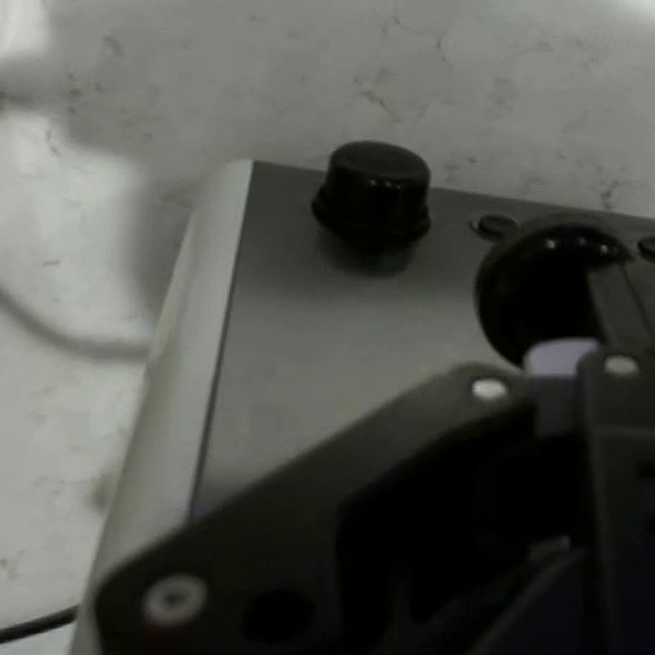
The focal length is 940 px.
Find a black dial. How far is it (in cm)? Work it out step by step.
Location: (375, 202)
Edges: (314, 198), (429, 198)
Size in the image = 429 - 314 = 115 px
Actual size ≈ 3.0 cm
Distance from the camera = focal length * actual size / size in the image = 940 * 3.0 / 115 = 24.5 cm
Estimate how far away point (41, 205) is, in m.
0.28
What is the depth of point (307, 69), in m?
0.27
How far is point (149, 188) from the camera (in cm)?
27.8
